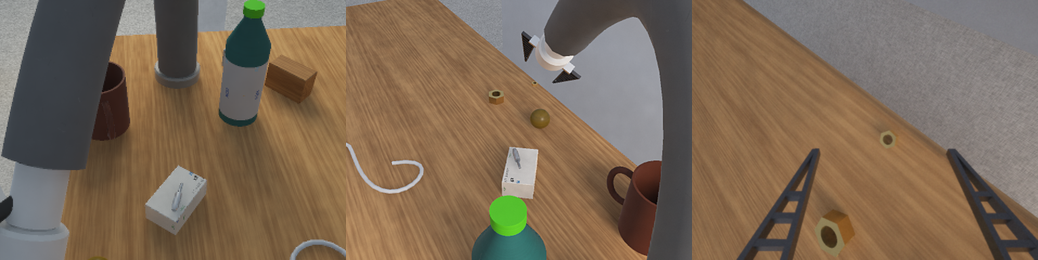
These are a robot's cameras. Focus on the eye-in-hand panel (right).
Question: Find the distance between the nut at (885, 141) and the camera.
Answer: roughly 142 mm

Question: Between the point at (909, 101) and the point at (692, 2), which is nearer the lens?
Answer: the point at (692, 2)

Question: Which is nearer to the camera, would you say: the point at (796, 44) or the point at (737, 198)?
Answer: the point at (796, 44)

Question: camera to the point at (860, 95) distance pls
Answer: roughly 156 mm

